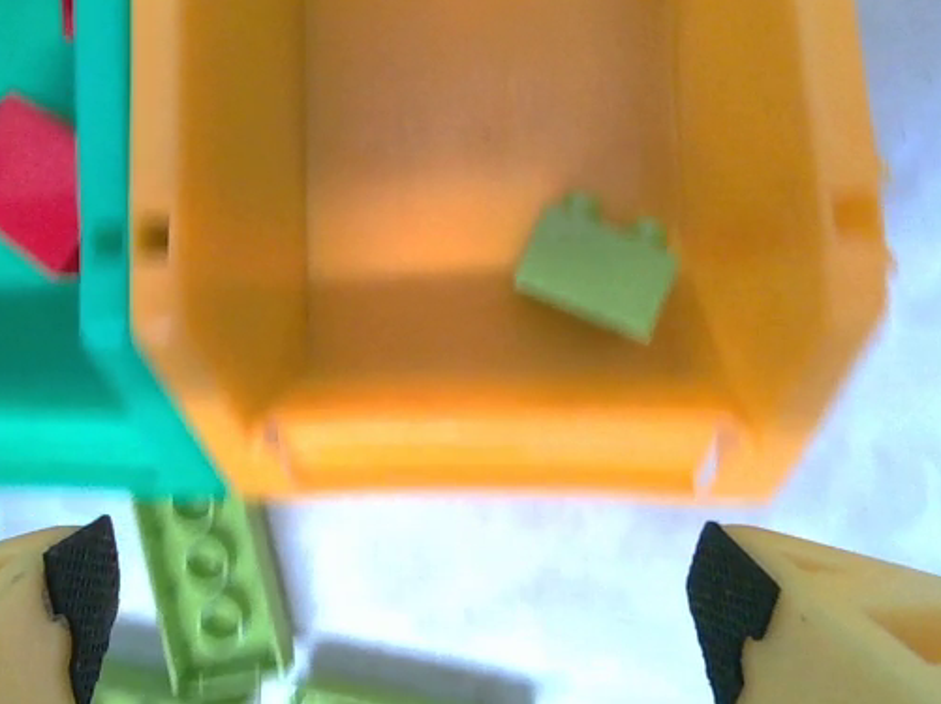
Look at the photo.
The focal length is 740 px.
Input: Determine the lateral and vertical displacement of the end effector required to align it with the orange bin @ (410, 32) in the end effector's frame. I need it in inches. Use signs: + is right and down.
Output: 0.1, -1.8
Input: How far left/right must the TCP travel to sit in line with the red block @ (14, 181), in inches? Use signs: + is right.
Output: -3.7
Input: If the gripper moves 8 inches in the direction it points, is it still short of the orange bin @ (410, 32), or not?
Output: no
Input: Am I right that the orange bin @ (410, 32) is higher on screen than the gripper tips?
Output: yes
